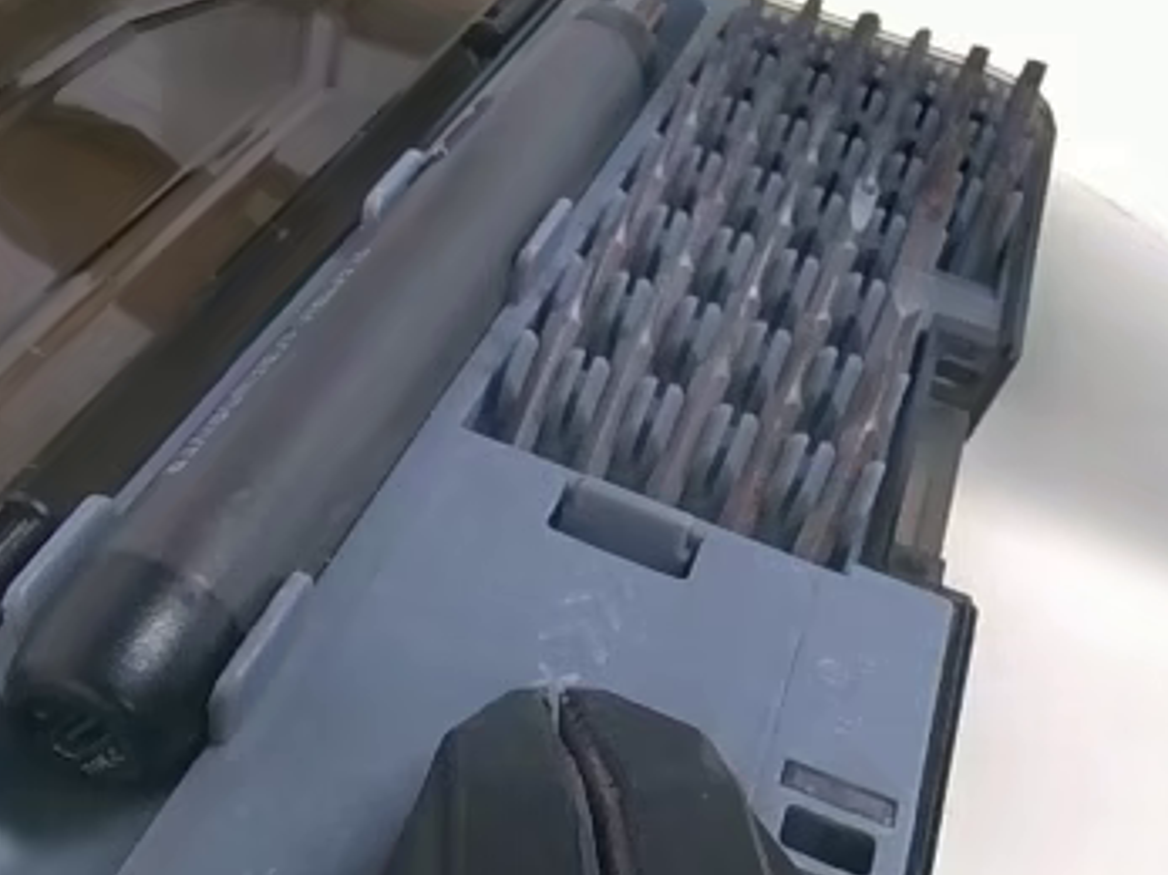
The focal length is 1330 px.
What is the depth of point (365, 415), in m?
0.12
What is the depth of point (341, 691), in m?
0.11
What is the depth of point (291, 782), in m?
0.10
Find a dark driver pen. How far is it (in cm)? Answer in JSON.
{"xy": [119, 661], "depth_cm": 9.7}
